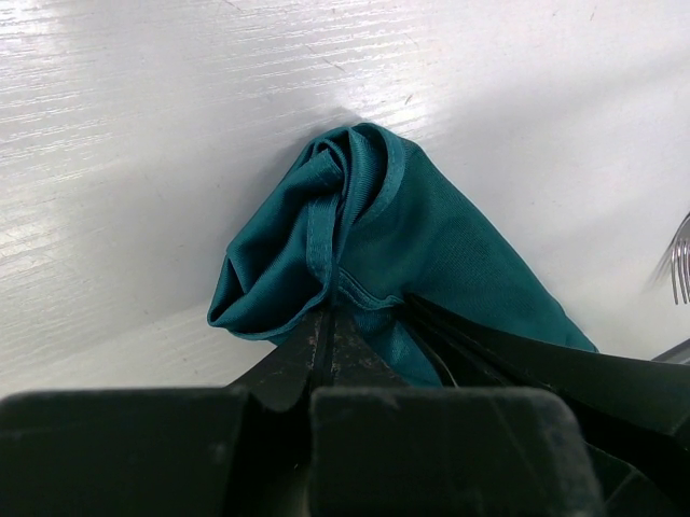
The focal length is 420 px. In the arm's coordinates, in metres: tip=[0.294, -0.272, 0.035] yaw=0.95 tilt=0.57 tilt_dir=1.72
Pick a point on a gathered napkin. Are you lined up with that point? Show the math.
Gathered napkin: pixel (362, 226)
Going straight down, the gripper lands at: (307, 277)
Offset right in the image ≈ 0.015 m
Offset up in the image ≈ 0.027 m
Image right, in the arm's axes = (cos(yaw), sin(yaw)) = (cos(0.95), sin(0.95)) = (0.582, 0.813)
Image up, in the arm's axes = (-sin(yaw), cos(yaw)) = (-0.813, 0.582)
Move = offset right × image right + offset up × image up = 0.015 × (0.582, 0.813) + 0.027 × (-0.813, 0.582) = (-0.013, 0.028) m
New position = tip + move = (0.294, -0.272) + (-0.013, 0.028) = (0.281, -0.244) m
Length of the move = √((-0.013)² + 0.028²) = 0.031 m
Lined up (within 0.02 m)? 0.031 ≥ 0.02, so no
